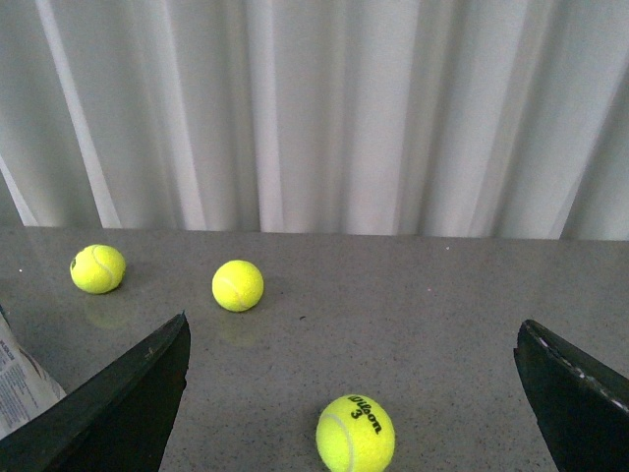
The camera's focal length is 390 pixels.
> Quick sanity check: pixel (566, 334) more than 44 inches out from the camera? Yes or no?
no
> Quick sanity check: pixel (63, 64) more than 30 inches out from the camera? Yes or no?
no
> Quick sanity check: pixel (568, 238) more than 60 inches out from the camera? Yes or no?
no
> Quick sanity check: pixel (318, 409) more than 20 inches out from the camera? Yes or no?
no
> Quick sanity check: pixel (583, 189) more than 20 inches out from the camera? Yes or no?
yes
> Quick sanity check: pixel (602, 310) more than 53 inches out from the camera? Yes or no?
no
